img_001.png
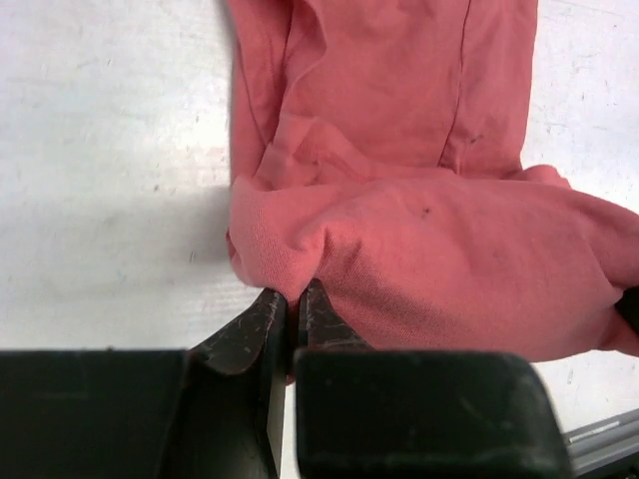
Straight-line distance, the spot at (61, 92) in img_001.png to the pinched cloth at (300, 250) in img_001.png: 6.4 in.
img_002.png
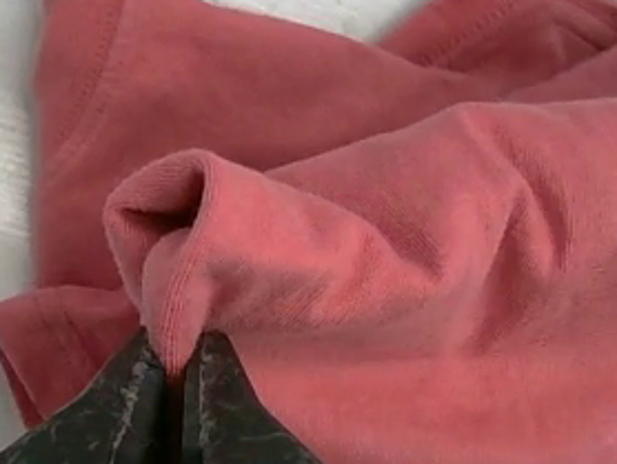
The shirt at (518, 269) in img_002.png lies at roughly 7.0 in from the camera.
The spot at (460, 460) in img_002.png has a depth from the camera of 7.2 in.
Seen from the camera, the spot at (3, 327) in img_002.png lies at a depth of 8.9 in.
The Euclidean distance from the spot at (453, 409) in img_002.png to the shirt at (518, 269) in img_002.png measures 1.3 in.
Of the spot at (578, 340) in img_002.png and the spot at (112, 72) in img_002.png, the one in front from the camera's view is the spot at (578, 340) in img_002.png.
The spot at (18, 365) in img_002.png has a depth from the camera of 8.8 in.
